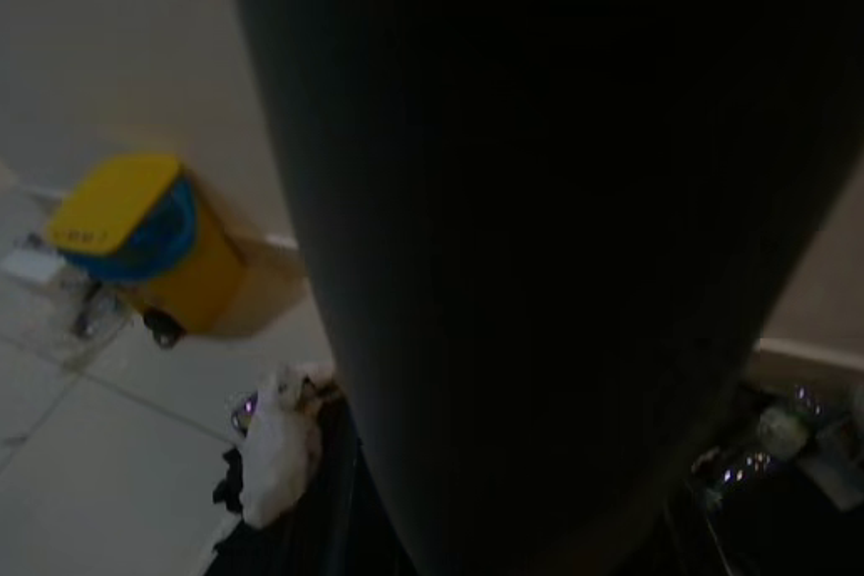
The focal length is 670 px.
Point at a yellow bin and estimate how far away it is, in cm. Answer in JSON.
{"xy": [134, 226], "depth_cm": 85.0}
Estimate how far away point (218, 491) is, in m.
0.75
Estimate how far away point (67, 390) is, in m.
0.99
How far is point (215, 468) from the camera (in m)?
0.83
